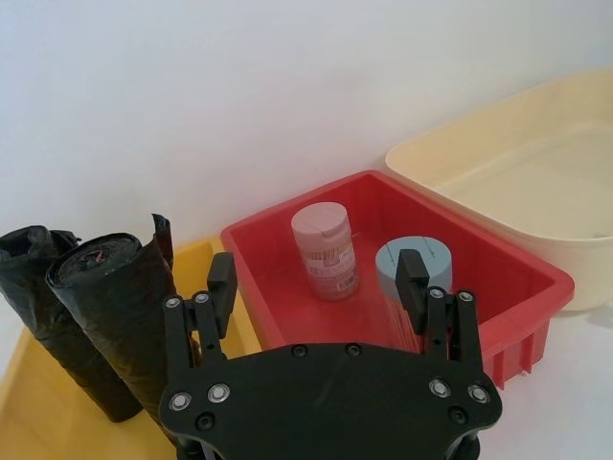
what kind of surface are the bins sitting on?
a plain white surface
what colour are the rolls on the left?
black
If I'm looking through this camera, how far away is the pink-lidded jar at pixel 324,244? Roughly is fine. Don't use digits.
thirteen inches
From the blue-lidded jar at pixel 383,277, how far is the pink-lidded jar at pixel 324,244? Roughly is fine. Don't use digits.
three inches
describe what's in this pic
A black gripper in front of a yellow bin with two black plastic rolls, a red bin with two lidded containers, and an empty-looking cream tub, all against a white wall.
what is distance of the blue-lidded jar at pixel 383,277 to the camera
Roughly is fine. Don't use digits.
ten inches
